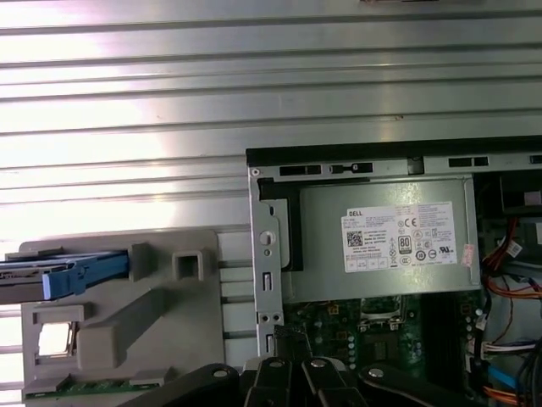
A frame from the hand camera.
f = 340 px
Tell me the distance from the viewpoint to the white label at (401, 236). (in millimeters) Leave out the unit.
225
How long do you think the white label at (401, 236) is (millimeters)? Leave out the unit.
76
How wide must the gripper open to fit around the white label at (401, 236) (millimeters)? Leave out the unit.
42
